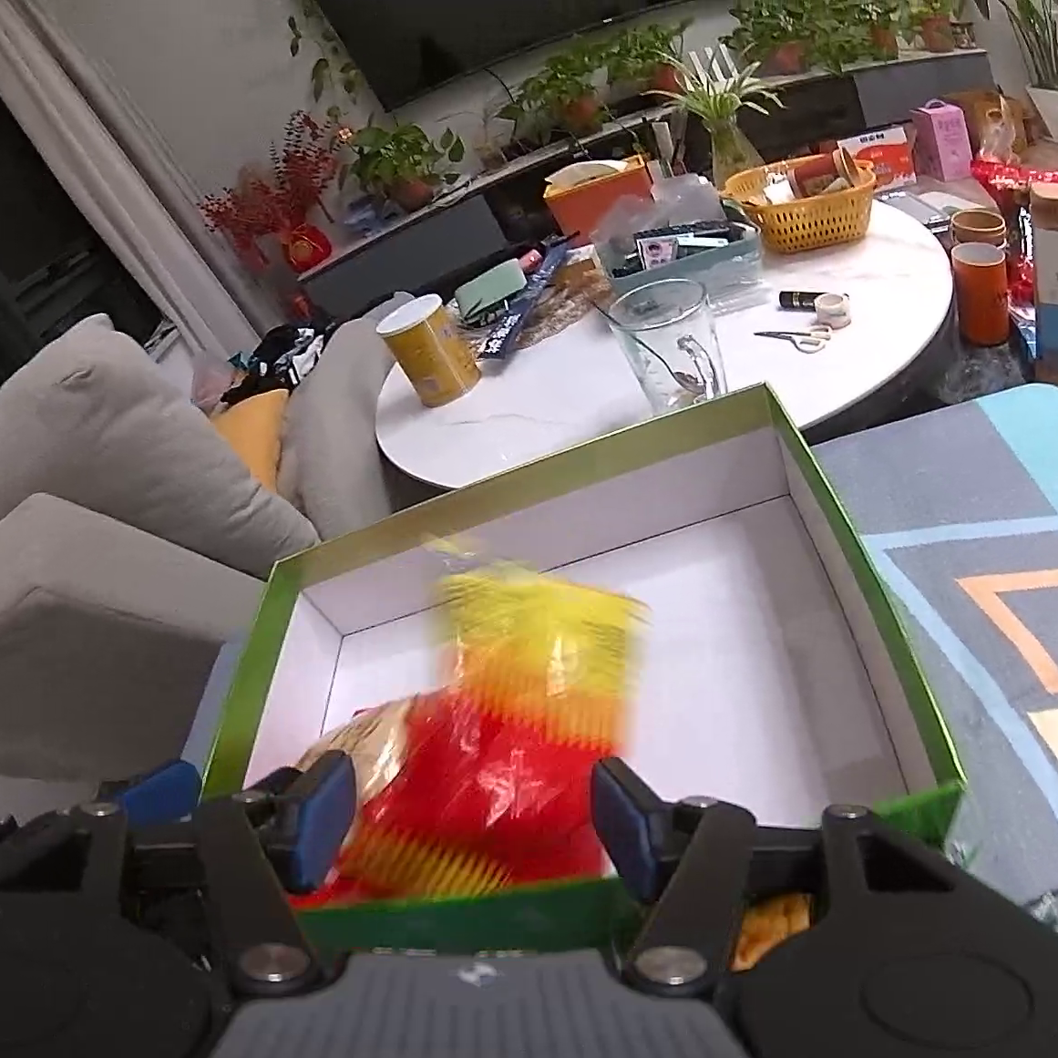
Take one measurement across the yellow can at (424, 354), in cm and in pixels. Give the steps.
Real size: about 7.7 cm
Edges: (402, 368), (459, 333)
Size in pixels = sqrt((459 - 402)^2 + (368 - 333)^2) = 67 px
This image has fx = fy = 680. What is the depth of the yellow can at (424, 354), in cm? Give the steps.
Distance = focal length * real size / size in pixels = 680 * 7.7 / 67 = 78.1 cm
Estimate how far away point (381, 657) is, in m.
0.37
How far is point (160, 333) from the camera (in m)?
1.86
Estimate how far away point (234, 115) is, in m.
1.71
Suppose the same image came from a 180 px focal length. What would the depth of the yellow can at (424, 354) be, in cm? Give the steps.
Distance = focal length * real size / size in pixels = 180 * 7.7 / 67 = 20.7 cm
